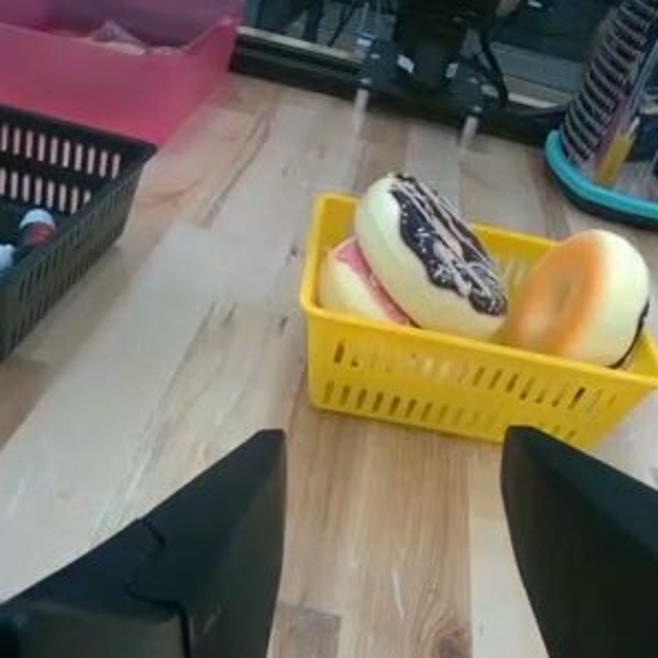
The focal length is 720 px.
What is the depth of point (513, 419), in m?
0.301
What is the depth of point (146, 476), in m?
0.264
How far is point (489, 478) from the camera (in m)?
0.302
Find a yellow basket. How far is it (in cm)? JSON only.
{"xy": [410, 375], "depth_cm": 28.8}
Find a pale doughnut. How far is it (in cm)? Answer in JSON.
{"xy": [577, 317], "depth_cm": 29.4}
